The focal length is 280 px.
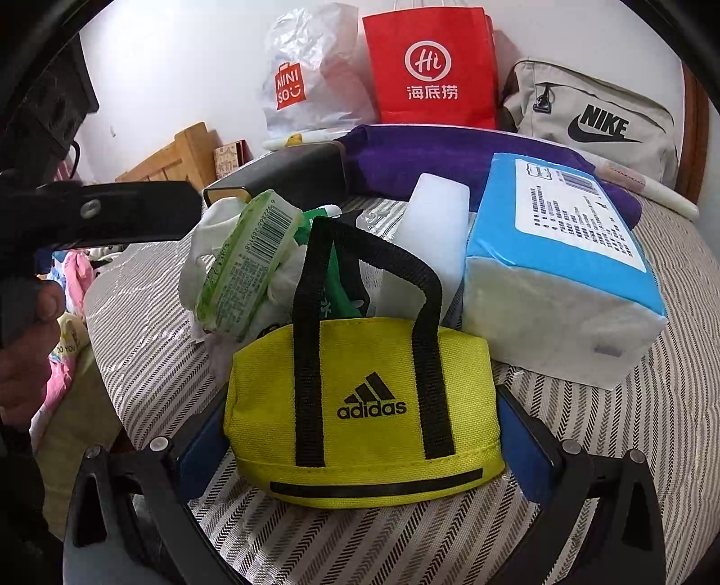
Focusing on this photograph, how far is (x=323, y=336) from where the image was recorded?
0.102 m

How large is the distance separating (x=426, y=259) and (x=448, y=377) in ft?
0.142

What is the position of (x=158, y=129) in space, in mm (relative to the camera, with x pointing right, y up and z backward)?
(-1026, 869, -865)

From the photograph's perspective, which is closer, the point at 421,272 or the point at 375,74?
the point at 421,272

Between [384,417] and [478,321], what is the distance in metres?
0.053

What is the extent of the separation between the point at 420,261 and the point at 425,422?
55 mm

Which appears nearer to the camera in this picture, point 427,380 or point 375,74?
point 427,380

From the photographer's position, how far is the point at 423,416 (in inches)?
3.40

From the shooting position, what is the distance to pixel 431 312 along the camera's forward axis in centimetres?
9.8

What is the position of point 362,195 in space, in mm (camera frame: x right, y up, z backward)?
(-3, 114, -272)

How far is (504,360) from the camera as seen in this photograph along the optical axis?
0.375ft

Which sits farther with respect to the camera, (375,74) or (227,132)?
(227,132)

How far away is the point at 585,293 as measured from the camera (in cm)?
7.2

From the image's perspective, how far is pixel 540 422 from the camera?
0.073m

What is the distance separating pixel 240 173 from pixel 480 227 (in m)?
0.204

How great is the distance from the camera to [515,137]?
30.3 centimetres

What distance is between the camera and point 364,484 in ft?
0.254

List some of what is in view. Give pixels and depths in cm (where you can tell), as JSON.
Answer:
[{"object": "yellow bag", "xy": [360, 405], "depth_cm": 8.9}, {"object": "blue box", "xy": [558, 251], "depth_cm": 8.0}, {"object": "striped bed", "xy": [607, 450]}]
